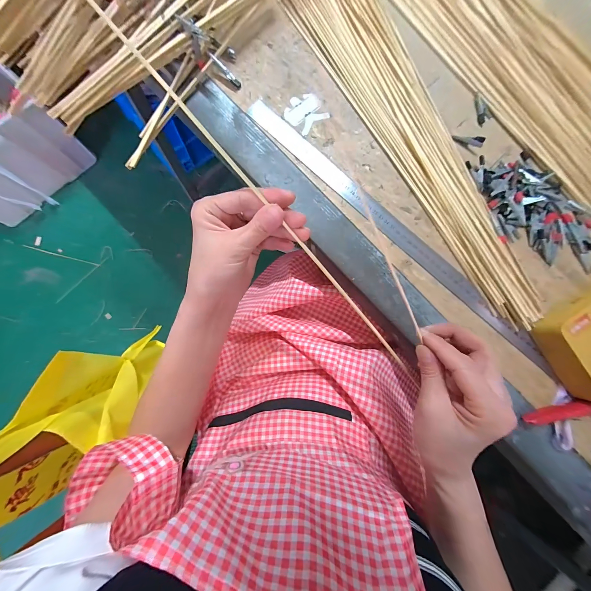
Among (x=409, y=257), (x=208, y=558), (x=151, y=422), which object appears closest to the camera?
(x=208, y=558)

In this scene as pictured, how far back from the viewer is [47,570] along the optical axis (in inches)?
6.44

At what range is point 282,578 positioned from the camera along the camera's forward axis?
15.1cm

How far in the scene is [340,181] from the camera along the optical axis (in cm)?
33.7

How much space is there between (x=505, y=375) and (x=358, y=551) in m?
0.27

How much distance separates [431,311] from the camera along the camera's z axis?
0.32 meters

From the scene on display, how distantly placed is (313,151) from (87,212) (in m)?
1.03

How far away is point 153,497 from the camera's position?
0.636 feet

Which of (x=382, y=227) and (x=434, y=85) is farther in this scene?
(x=434, y=85)

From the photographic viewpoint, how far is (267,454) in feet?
0.85

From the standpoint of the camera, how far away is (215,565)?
0.468ft

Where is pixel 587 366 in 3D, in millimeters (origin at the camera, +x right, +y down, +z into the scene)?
(329, 80, 283)

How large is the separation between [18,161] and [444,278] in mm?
1229

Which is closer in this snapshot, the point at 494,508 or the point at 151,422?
the point at 151,422

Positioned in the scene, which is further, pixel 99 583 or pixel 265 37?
pixel 265 37

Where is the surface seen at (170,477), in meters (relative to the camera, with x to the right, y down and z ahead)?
(-0.102, 0.150, 0.206)

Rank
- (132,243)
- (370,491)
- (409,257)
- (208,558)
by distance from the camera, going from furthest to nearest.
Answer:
(132,243) → (409,257) → (370,491) → (208,558)

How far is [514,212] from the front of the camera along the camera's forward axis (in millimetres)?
333

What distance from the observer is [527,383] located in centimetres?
31.4

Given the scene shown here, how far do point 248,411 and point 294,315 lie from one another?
0.545 feet

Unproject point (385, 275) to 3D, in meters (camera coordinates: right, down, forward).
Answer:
(0.115, -0.025, 0.318)

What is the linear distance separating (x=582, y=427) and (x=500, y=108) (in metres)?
0.45

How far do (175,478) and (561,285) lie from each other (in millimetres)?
502
